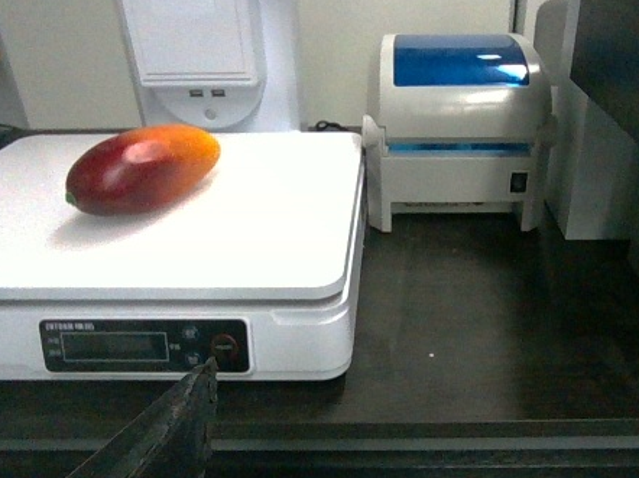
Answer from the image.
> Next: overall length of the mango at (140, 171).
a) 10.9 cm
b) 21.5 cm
a
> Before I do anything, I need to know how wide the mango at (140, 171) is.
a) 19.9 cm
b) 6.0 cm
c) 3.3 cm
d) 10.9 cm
b
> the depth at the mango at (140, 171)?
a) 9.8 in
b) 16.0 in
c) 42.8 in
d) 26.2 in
b
